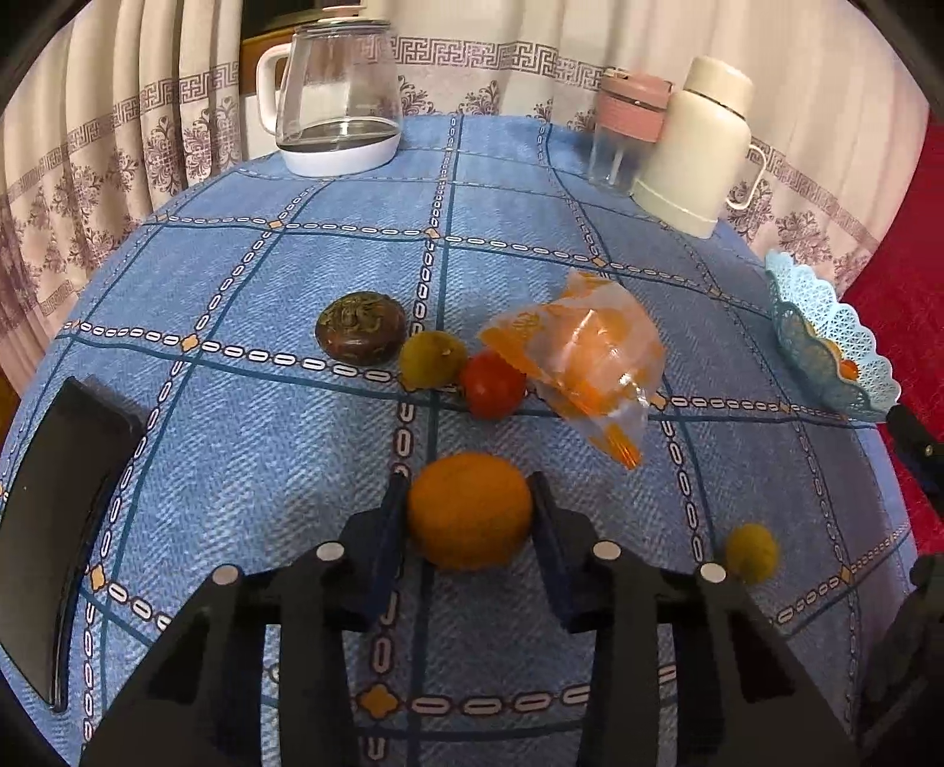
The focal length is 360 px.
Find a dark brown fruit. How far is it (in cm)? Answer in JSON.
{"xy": [361, 328], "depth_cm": 15.2}
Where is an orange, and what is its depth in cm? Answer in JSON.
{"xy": [470, 501], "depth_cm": 9.5}
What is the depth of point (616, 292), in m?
0.144
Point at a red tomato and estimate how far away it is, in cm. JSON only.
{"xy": [493, 384], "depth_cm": 14.0}
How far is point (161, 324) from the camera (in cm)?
15.3
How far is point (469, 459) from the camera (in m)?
0.106
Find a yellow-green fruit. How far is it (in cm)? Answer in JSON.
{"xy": [434, 358], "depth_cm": 14.7}
